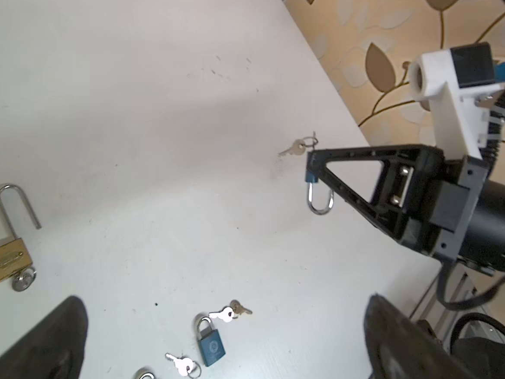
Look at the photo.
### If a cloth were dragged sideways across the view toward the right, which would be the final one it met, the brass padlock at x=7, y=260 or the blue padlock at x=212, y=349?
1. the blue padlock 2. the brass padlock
1

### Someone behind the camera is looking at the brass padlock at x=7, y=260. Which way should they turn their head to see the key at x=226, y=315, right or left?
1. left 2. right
2

